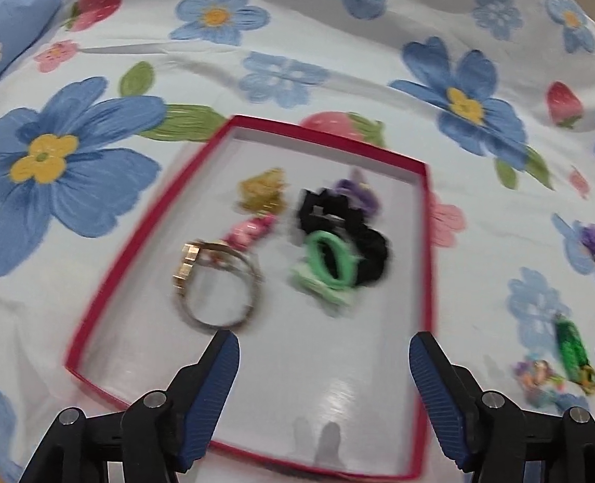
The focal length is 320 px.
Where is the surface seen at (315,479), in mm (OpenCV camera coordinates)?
(7, 123, 133)

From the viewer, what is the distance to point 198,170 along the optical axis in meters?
0.278

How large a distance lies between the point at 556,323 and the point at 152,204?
16.06 inches

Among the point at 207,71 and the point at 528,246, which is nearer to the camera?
the point at 528,246

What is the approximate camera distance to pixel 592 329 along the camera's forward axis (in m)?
0.247

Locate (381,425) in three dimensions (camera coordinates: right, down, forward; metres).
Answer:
(0.050, 0.114, 0.170)

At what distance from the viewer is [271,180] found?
0.264m

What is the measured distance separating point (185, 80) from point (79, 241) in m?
0.250

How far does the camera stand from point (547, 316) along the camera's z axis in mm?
251

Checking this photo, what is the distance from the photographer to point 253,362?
189 mm

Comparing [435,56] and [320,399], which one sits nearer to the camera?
[320,399]

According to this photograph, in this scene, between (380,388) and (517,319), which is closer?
(380,388)

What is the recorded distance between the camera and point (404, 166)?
314mm

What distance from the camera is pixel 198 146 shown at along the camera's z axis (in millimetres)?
302

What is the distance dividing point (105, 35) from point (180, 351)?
48.6 centimetres

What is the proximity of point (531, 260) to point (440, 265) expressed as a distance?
138mm

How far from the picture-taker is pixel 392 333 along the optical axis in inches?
8.34

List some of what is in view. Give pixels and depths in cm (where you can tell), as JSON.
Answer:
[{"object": "green hair tie", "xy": [329, 261]}, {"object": "gold clip", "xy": [261, 191], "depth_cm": 25.8}, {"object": "red-rimmed tray", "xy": [256, 126], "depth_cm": 32.6}, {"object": "gold watch", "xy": [217, 287], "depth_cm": 21.8}, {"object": "black scrunchie", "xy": [339, 230]}, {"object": "pink clip", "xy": [251, 232], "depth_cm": 24.2}]
